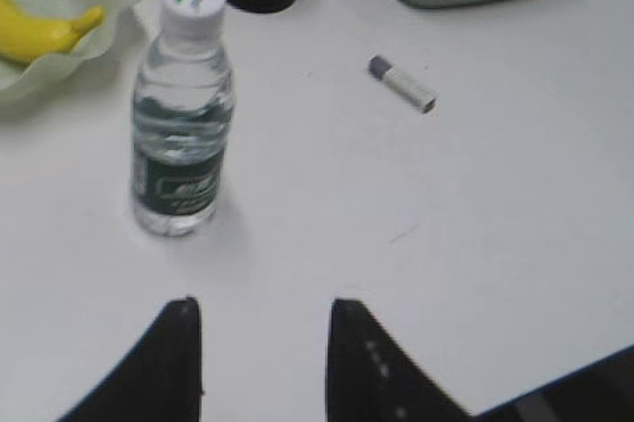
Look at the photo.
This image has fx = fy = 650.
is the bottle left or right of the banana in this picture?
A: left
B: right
B: right
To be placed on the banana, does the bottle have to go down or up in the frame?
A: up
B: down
A: up
